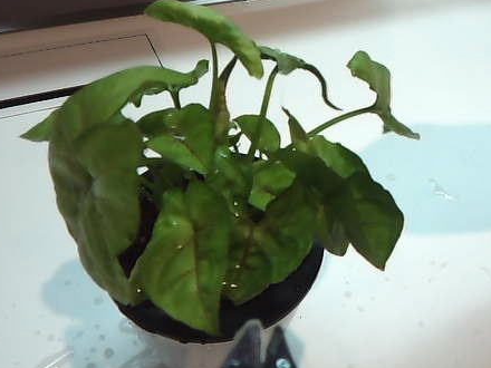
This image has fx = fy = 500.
<question>How far is the plant seen at x=229, y=196 from where the picture was taken?</question>
<answer>22.5 cm from the camera.</answer>
<question>Which direction, left or right, aligns the end effector with the plant seen at x=229, y=196?</question>
<answer>From what I can see, left.</answer>
